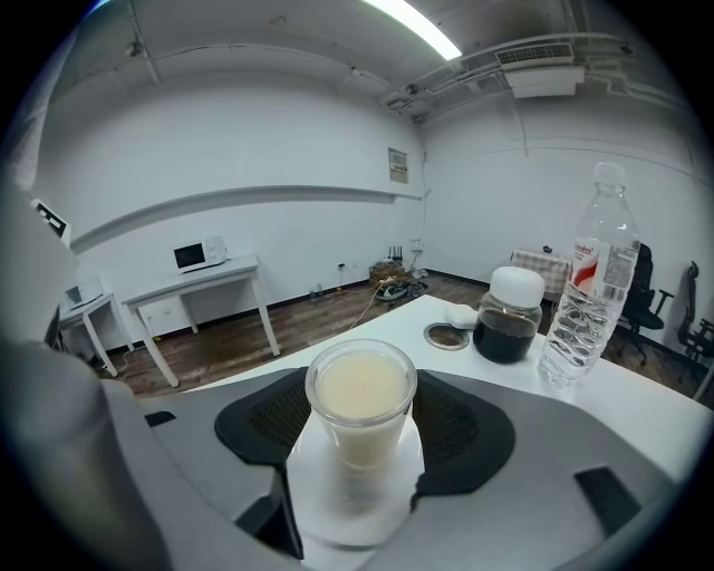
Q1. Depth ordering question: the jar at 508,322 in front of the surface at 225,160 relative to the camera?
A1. Yes.

